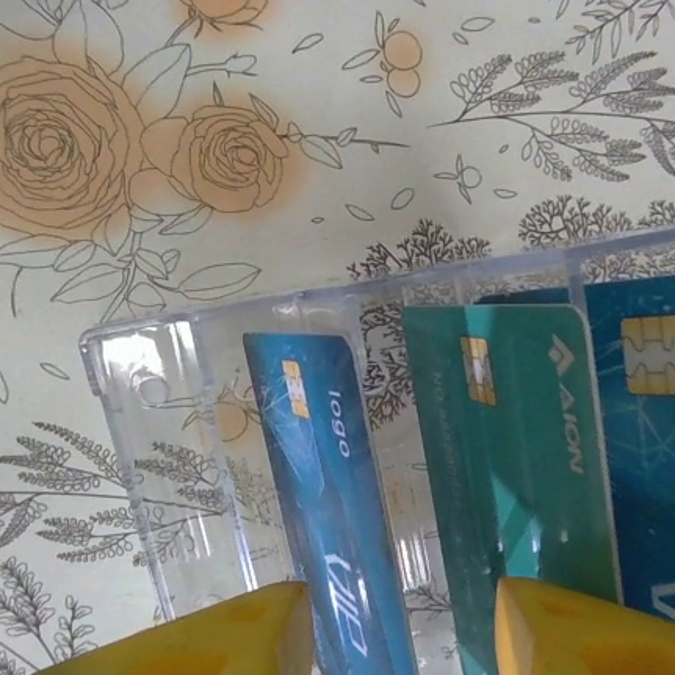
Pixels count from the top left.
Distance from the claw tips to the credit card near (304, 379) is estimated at 4.1 cm.
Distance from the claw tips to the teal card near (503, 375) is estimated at 3.9 cm.
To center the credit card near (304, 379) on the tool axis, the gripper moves 1.7 cm left and 2.6 cm up.
